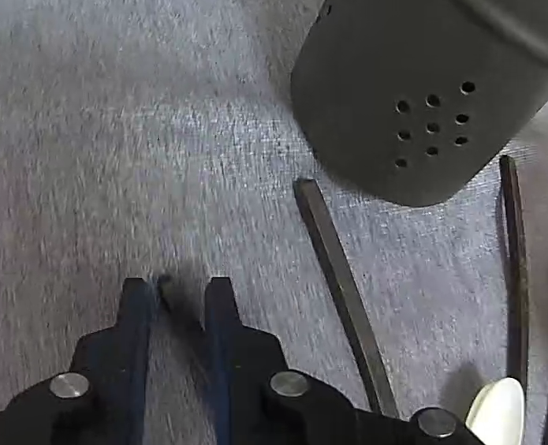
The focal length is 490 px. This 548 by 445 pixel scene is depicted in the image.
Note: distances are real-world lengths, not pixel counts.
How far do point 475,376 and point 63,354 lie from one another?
0.151m

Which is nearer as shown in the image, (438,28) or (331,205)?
(438,28)

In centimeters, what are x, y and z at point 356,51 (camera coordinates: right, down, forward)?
(2.5, -4.8, 13.2)

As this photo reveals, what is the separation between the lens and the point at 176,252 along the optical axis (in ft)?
0.458

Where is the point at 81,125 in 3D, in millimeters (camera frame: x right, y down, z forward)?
(-58, -29, 136)

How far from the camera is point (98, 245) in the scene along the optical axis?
5.13 inches

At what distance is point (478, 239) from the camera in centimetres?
19.3

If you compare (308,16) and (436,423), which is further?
(308,16)

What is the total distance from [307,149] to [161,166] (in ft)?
0.172

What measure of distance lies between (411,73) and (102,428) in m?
0.111

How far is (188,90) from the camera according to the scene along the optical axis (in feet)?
0.506

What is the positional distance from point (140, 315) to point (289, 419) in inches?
1.69

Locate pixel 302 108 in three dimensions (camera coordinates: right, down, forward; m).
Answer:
(0.010, -0.039, 0.164)

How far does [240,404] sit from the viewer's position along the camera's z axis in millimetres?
81

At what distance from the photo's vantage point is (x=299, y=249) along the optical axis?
15.7cm

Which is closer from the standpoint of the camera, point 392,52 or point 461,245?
point 392,52

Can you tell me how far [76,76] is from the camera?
0.139m

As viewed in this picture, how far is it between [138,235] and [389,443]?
3.63 inches

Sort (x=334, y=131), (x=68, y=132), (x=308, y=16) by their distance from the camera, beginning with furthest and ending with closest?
1. (x=308, y=16)
2. (x=334, y=131)
3. (x=68, y=132)

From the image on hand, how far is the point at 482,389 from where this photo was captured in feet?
0.540

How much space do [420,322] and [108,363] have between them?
12.1cm

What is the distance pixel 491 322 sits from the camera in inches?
7.34

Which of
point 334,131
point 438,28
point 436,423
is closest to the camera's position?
point 436,423
